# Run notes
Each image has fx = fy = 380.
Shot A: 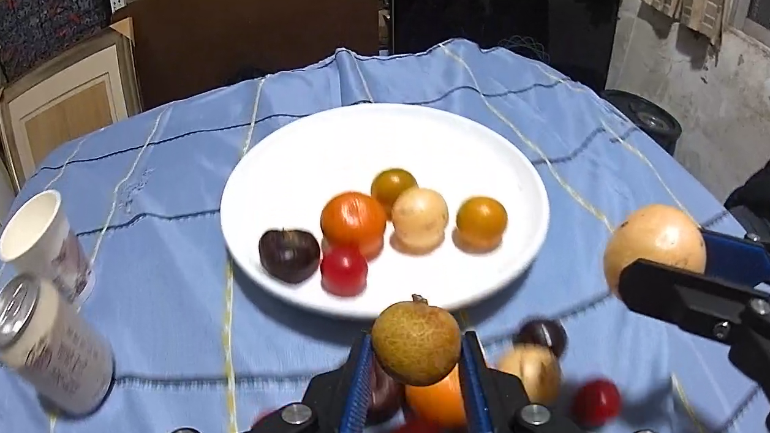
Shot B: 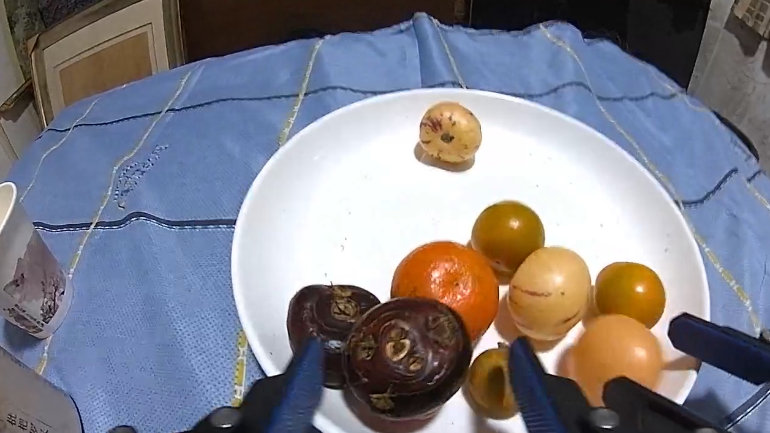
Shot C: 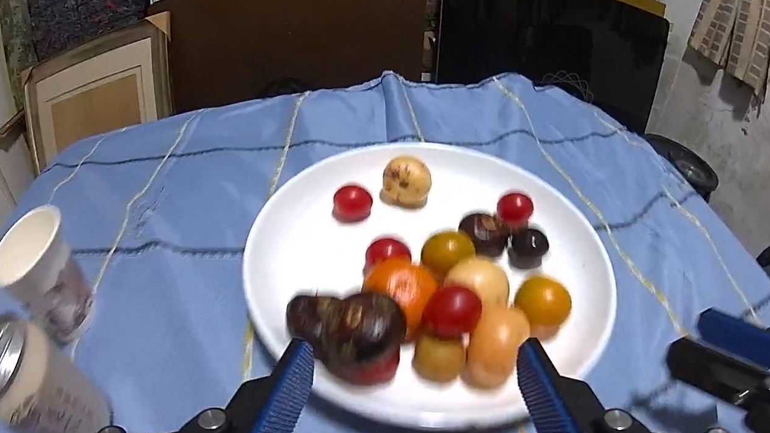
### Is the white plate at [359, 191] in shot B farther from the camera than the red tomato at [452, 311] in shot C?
Yes.

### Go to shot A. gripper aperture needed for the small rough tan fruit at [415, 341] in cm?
2.7 centimetres.

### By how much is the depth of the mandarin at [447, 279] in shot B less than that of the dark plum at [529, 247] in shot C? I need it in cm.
12.0 centimetres.

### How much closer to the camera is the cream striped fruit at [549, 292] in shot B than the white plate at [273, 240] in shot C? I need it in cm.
10.4 centimetres.

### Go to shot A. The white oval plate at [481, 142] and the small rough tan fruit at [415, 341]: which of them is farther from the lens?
The white oval plate.

